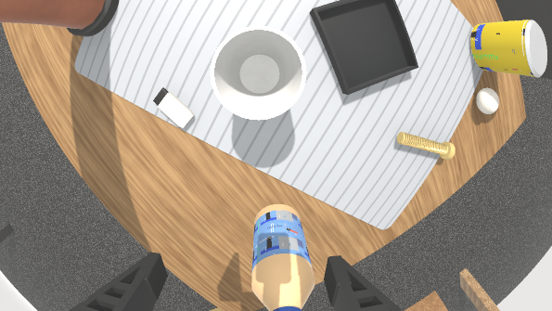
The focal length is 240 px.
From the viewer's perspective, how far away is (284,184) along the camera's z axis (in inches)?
11.70

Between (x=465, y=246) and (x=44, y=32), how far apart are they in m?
2.355

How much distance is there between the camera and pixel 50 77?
0.224m

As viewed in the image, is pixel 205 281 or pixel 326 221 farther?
pixel 205 281

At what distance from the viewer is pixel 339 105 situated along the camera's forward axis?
0.266 m

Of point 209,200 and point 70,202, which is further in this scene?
point 70,202

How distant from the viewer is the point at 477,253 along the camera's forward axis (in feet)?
4.645

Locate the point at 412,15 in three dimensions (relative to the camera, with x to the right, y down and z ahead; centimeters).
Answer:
(17.5, -17.8, 23.0)

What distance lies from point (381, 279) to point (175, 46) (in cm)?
170.5

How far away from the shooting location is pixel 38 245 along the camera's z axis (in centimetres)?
117.2

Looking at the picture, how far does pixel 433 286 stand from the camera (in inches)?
58.14

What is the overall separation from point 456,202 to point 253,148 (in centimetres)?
153.0

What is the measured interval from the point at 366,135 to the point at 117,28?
1.118ft

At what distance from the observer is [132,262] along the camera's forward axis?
120.3 centimetres

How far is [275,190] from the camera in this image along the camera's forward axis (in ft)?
0.982

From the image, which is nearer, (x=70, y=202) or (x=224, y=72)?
(x=224, y=72)

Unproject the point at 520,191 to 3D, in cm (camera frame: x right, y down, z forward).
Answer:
(213.3, 31.0, 124.8)
